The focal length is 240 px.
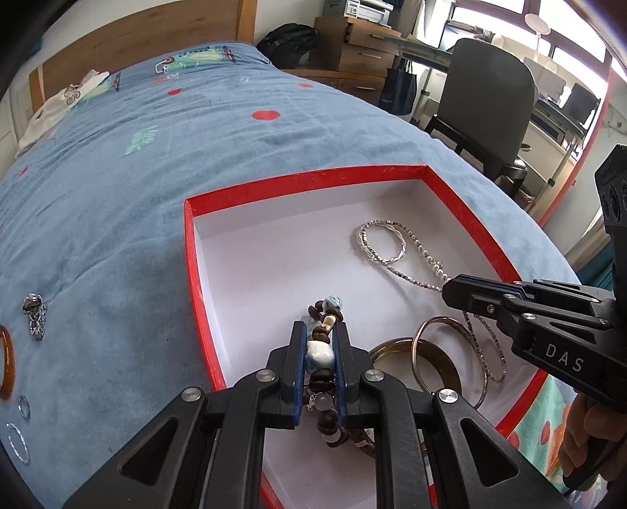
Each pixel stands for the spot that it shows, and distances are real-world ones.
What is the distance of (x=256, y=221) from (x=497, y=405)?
0.22 meters

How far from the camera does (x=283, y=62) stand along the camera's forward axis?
1018mm

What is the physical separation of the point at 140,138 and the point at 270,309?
13.71 inches

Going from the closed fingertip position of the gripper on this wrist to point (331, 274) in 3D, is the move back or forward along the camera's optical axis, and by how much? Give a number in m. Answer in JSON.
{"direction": "forward", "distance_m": 0.029}

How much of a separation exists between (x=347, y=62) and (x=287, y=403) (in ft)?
5.63

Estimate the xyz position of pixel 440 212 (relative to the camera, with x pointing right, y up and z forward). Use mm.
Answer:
(110, 49, 194)

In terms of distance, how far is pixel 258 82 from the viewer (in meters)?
0.48

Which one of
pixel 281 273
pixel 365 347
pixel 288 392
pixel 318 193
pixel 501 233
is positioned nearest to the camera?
pixel 288 392

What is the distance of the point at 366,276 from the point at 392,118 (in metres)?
0.40

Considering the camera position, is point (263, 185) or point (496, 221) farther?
point (496, 221)

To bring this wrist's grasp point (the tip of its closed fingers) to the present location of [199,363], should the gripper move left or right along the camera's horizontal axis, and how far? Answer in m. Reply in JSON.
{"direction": "left", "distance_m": 0.063}

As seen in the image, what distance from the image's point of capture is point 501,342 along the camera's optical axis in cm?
14.4

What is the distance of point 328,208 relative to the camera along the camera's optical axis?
0.628 feet

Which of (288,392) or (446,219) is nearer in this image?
(288,392)

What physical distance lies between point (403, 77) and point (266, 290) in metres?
1.66

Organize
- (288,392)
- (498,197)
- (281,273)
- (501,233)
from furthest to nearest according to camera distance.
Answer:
(498,197) > (501,233) > (281,273) > (288,392)

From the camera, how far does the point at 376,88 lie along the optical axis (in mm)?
1344

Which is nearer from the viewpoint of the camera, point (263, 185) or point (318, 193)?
point (263, 185)

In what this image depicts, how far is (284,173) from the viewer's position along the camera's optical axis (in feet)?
0.72

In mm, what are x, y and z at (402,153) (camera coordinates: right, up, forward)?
(110, 148, 274)

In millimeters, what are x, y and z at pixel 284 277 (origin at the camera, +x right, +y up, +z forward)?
(-21, -7, 153)

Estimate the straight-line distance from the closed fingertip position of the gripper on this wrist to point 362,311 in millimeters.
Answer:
33

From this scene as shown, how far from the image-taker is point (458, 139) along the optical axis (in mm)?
763

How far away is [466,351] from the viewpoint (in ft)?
0.45

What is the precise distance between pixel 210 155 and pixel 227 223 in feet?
0.42

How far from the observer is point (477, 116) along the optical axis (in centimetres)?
64.6

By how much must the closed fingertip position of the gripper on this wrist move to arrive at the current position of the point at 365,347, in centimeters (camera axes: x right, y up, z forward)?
(2.8, -1.2, 0.3)
